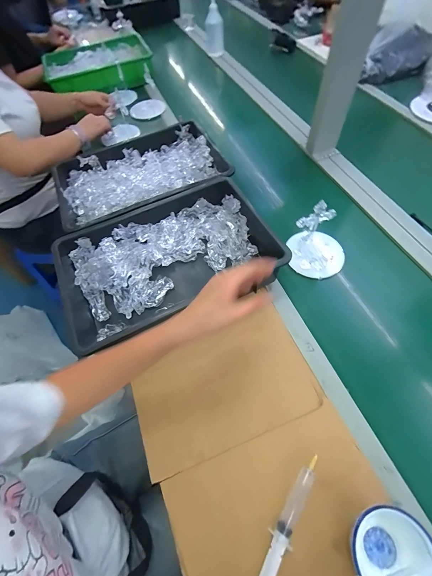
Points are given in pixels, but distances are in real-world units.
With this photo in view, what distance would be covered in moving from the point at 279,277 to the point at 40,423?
492 millimetres

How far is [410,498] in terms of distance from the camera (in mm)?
368

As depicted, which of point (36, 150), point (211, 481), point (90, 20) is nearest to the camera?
point (211, 481)

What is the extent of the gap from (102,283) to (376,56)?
1.15 metres

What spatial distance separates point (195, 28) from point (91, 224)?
123.5 centimetres

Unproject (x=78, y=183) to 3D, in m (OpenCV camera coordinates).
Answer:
(-0.352, -0.269, 0.662)

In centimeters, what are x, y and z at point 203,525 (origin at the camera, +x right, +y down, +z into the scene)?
(-1.8, 34.4, 37.4)

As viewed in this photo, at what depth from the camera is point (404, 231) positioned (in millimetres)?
634

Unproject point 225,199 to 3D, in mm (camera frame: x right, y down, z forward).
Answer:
(22, -200, 586)

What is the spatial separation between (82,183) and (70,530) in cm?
69.0

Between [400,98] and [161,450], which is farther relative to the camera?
[400,98]

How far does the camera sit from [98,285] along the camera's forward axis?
1.758 feet

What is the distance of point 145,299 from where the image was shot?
533 mm

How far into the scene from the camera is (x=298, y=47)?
1076 millimetres

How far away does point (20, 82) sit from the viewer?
1.14m

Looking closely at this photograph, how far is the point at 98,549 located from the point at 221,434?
0.23 m

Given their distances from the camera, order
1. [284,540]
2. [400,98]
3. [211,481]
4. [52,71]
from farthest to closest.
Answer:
[52,71]
[400,98]
[211,481]
[284,540]

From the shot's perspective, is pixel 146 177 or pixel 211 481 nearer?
pixel 211 481

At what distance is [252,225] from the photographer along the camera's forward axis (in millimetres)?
560

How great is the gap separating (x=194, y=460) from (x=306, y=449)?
6.89 inches

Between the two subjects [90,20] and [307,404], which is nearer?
[307,404]

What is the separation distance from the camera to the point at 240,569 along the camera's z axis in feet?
1.12

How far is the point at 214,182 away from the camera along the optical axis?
0.58 meters
